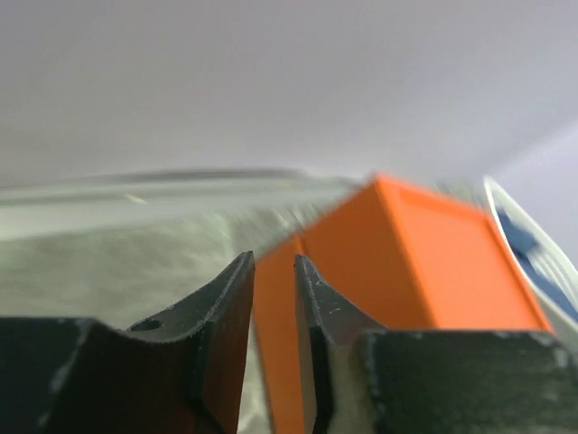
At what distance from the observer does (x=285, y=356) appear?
24.5 centimetres

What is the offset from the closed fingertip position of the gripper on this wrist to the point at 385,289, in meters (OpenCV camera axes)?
(0.058, 0.020, 0.039)

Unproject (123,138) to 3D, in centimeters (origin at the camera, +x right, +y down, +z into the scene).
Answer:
(-11.3, -5.5, 24.2)

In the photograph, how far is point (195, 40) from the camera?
0.198m

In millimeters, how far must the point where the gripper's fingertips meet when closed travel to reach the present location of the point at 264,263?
124

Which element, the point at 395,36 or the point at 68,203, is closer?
the point at 68,203

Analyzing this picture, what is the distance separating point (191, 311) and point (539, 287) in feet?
2.350

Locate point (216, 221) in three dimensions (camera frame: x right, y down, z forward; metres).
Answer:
(-0.062, 0.001, 0.305)

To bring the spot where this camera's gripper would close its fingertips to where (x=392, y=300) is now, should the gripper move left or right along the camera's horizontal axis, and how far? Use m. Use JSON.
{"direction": "right", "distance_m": 0.061}

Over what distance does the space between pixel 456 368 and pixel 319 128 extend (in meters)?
0.329

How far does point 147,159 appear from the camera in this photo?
10.89 inches

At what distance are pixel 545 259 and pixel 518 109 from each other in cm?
38.6

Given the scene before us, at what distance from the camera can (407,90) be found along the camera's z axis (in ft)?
1.121

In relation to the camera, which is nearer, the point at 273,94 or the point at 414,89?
the point at 273,94

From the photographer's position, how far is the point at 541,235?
2.323 feet

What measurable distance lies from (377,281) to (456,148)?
1.545 ft

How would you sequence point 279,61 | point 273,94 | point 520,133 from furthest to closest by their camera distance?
point 520,133
point 273,94
point 279,61

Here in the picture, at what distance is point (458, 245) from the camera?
237 millimetres

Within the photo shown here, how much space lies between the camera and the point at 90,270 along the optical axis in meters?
0.222

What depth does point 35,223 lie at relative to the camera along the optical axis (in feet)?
0.714

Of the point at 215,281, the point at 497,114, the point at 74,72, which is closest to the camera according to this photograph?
the point at 215,281

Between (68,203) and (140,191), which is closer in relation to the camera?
(68,203)

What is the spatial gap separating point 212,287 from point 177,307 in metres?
0.017

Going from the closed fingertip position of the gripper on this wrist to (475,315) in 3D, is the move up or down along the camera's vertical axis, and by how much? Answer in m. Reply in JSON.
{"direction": "down", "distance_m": 0.036}

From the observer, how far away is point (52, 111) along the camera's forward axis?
196 mm

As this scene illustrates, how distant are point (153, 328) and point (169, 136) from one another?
0.214 meters

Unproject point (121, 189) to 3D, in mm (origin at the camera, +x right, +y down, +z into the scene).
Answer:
(-130, -23, 275)
